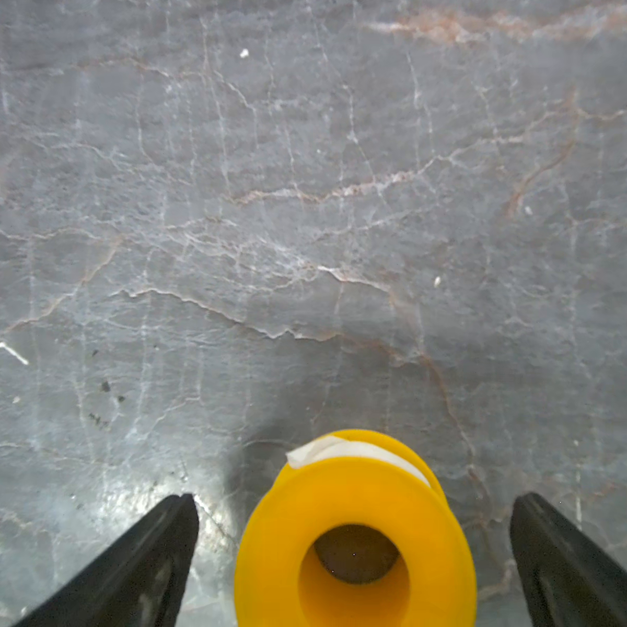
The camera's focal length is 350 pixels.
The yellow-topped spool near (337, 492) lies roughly 0.6in from the fingertips.
